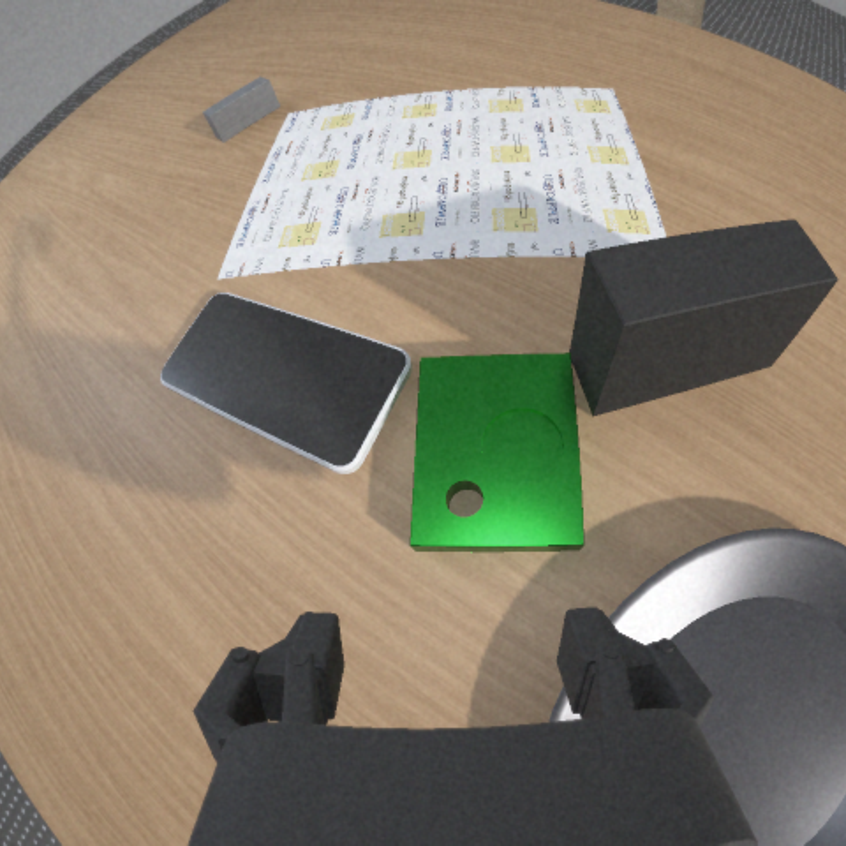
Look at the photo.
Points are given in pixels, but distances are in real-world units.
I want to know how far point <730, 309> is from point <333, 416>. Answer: 19 cm.
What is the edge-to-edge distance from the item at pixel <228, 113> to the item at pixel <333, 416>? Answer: 21 cm.
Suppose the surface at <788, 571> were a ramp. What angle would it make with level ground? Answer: 27°.
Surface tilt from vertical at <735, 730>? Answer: 90°.
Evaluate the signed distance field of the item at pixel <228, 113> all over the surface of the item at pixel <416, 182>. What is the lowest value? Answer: 2 cm.
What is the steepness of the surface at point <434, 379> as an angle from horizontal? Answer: 0°.
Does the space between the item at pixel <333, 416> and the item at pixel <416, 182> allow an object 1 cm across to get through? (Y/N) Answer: Y.
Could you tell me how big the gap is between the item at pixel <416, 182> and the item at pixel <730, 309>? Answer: 5 cm.
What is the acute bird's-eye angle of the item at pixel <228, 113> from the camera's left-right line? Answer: 41°.
